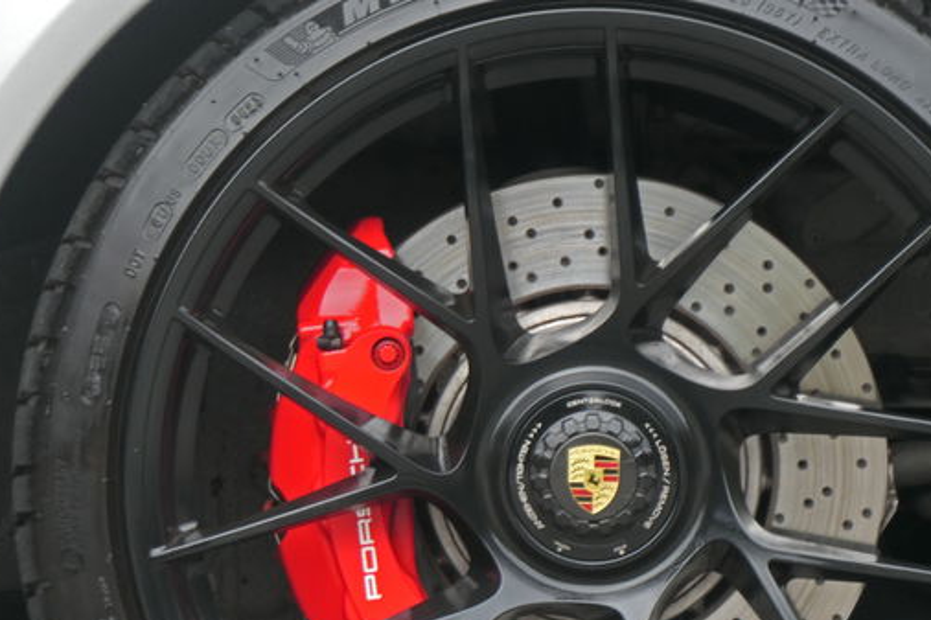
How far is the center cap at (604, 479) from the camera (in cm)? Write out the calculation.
Edges: (593, 390), (593, 569)
Real size ~ 10.5 cm
Size in the image = 569 - 390 = 179 px
Focal length ~ 13200 px
Depth = focal length * real size / size in the image = 13200 * 10.5 / 179 = 774.3 cm
